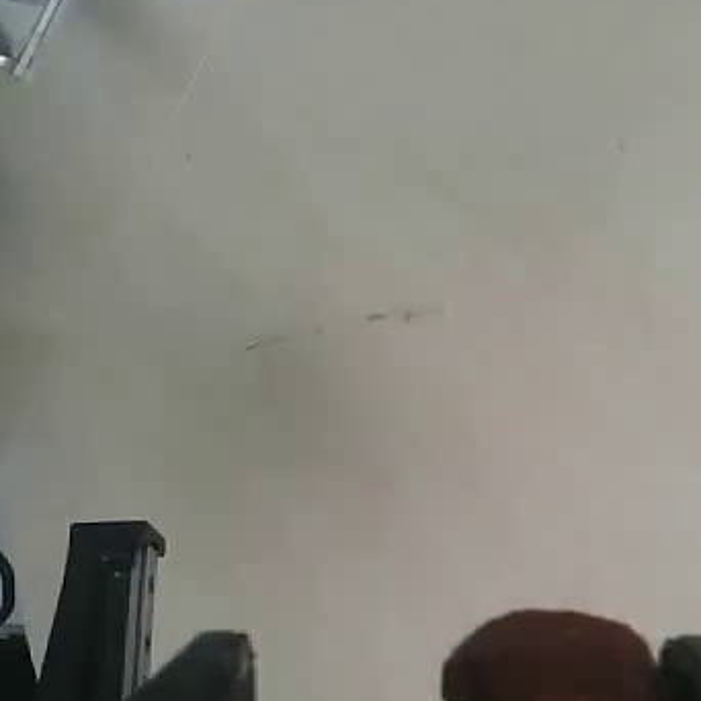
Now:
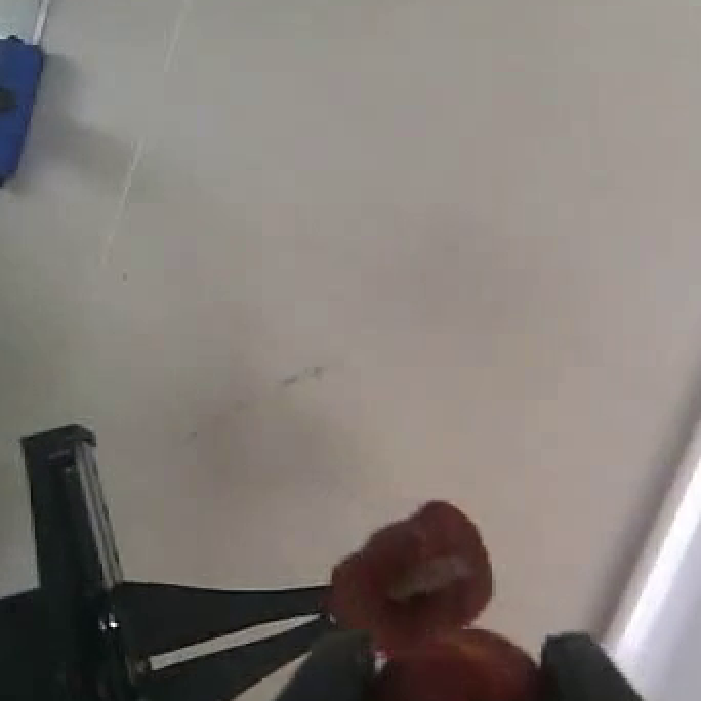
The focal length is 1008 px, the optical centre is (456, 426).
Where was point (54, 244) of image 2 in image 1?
[107, 105]
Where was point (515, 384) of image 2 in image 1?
[652, 391]
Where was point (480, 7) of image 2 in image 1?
out of view
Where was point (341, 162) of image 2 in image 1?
[469, 92]
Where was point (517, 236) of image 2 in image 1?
[680, 226]
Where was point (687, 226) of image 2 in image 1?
out of view
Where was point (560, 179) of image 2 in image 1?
out of view
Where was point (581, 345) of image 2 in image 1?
out of view
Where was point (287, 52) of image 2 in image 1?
out of view
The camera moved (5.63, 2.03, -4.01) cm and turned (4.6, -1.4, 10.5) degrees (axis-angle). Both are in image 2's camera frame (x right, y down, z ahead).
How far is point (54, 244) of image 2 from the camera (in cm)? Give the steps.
Same point in image 1: (107, 105)
Lens distortion: small
Without the rotation = (107, 105) rotated by (-4.6, 1.4, -10.5) degrees = (97, 258)
Parallax in x = 97 - 54 = 43 px
Pixels from centre = 97 - 456 = -359 px
Depth = (focal length · move right - pixels from centre · move ahead) / parallax = (1008 · 5.63 - (-359) · (-4.01)) / 43 = (5675.04 - 1439.59) / 43 = 4235.45 / 43 = 98.5 cm
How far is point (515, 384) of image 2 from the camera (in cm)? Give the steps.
Same point in image 1: (652, 391)
Lens distortion: small
Without the rotation = (652, 391) rotated by (-4.6, 1.4, -10.5) degrees = (675, 434)
Parallax in x = 675 - 515 = 160 px
Pixels from centre = 675 - 456 = 219 px
Depth = (focal length · move right - pixels from centre · move ahead) / parallax = (1008 · 5.63 - 219 · (-4.01)) / 160 = (5675.04 - (-878.19)) / 160 = 6553.23 / 160 = 41.0 cm
